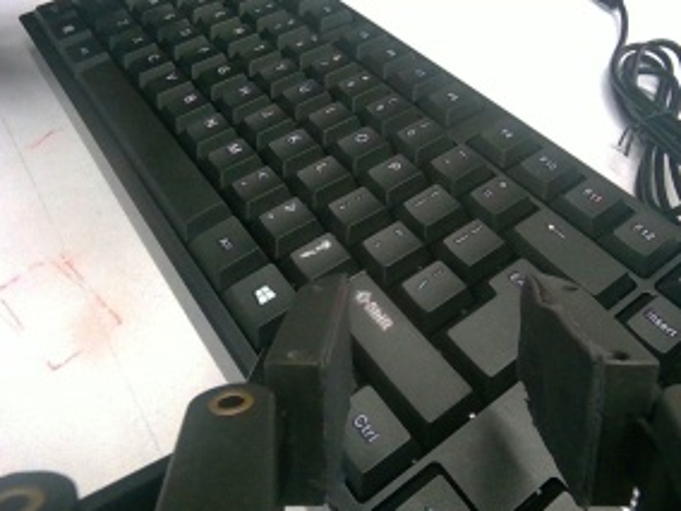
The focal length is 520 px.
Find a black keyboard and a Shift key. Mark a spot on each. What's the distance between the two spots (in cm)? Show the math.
Black keyboard: pixel (310, 157), depth ≈ 17.8 cm
Shift key: pixel (423, 389), depth ≈ 12.6 cm
Difference across the image ≈ 7.7 cm
Depth difference = 17.8 − 12.6 = 5.2 cm
Distance = √(difference across the image² + depth difference²) = √(7.7² + 5.2²) = 9.3 cm
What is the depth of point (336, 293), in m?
0.093
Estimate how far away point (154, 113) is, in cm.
20.3
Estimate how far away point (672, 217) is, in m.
0.172
